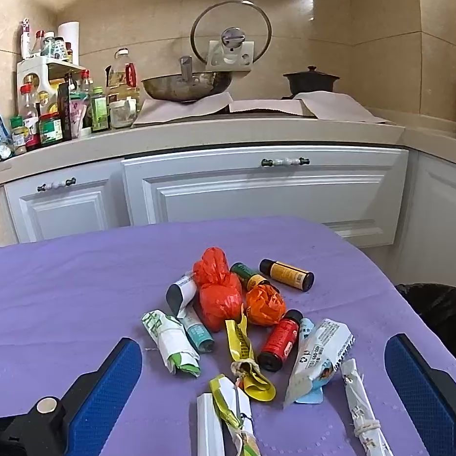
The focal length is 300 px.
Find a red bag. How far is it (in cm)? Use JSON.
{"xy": [218, 285], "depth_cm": 31.0}
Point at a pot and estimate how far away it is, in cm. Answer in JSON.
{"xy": [302, 81], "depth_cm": 90.4}
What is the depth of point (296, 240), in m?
0.476
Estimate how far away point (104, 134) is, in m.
0.628
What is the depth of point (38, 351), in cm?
25.1
